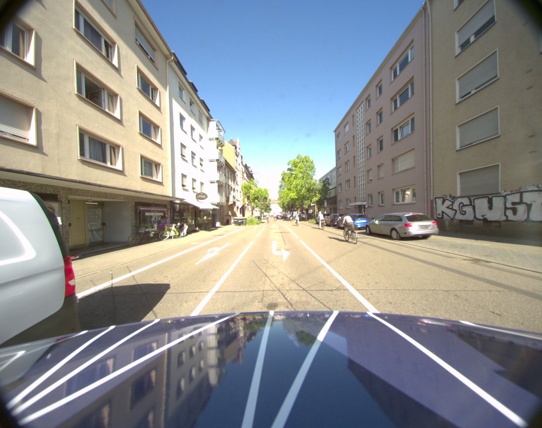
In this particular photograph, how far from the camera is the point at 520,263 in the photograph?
231 inches

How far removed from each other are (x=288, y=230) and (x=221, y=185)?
16.4m

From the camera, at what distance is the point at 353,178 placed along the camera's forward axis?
2601 centimetres

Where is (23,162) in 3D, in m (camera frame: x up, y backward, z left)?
(1.76, -6.30, 8.23)

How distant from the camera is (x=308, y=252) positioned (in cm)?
823

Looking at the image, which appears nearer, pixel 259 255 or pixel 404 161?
pixel 259 255

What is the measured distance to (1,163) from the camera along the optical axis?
5.79 metres

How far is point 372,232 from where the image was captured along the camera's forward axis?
1267 centimetres

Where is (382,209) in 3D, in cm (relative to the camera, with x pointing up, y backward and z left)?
(70, -1907, -1109)

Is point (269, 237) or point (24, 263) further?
point (269, 237)

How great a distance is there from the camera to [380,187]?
1939 cm

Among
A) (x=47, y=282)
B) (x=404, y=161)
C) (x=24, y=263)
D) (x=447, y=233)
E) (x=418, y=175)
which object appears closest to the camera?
(x=24, y=263)

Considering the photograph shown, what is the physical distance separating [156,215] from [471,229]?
19.5m

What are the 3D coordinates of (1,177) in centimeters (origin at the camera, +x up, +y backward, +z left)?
(103, -509, 725)

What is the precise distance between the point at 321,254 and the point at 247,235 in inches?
370

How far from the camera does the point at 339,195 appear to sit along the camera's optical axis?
31904 mm

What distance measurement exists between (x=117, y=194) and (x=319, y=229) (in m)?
16.0

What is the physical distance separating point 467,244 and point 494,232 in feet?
7.12

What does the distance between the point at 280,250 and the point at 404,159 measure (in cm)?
1432

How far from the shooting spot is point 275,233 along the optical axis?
16.9 m

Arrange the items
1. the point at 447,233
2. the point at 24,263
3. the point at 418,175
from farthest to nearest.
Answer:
the point at 418,175 > the point at 447,233 > the point at 24,263

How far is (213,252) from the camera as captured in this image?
915 centimetres

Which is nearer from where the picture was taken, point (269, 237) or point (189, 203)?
point (269, 237)
